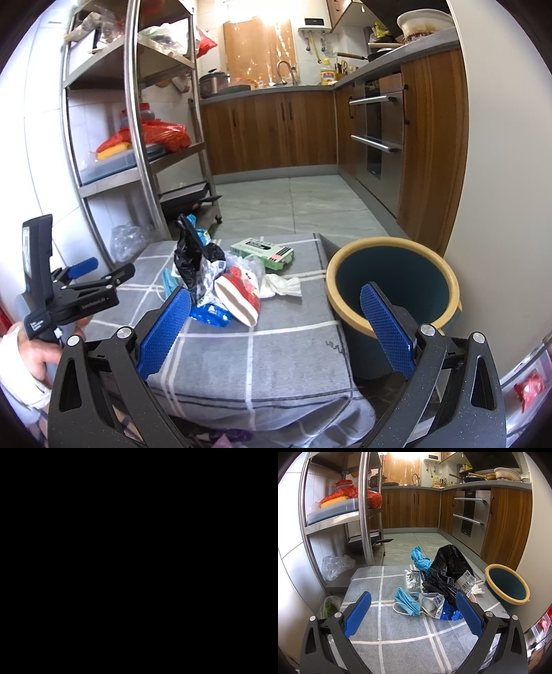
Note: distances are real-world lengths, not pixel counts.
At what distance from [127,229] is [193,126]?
49.55 inches

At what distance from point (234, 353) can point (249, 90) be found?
1.808 m

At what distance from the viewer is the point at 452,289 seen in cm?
26.8

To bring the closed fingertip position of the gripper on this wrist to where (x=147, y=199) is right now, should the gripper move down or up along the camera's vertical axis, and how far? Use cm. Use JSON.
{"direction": "up", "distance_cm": 11.8}

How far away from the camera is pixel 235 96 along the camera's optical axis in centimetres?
146.5

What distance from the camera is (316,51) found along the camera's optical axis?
1633 mm

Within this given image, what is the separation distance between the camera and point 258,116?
1.559 meters

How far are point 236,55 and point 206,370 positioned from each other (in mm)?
2602

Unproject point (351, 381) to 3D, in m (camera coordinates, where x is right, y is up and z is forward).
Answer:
(0.099, -0.203, 0.215)

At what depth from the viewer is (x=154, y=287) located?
16.12 inches

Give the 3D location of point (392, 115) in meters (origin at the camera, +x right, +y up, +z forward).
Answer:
(0.461, 0.447, 0.669)

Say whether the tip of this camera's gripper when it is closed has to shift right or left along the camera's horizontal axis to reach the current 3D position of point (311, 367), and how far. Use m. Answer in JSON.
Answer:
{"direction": "right", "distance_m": 0.045}

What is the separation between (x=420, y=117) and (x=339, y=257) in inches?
21.29

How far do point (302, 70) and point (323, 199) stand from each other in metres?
1.518

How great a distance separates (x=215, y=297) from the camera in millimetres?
296

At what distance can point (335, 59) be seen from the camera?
156.6cm

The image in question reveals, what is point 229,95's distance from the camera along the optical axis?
1460mm

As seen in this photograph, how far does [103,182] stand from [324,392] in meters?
0.752

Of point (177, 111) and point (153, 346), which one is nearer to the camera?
point (153, 346)

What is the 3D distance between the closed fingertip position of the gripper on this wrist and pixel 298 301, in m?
0.245

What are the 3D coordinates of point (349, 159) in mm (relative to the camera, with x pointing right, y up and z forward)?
(512, 481, 1381)

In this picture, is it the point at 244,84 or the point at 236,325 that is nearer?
the point at 236,325

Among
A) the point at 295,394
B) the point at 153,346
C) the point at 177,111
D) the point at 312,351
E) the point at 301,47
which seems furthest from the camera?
the point at 301,47

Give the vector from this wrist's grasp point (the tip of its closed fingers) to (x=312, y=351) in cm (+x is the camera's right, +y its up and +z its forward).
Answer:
(4.9, -13.9, 13.3)

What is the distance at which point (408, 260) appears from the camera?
406mm

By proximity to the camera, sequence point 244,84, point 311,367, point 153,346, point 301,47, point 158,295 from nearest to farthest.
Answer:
1. point 153,346
2. point 311,367
3. point 158,295
4. point 244,84
5. point 301,47
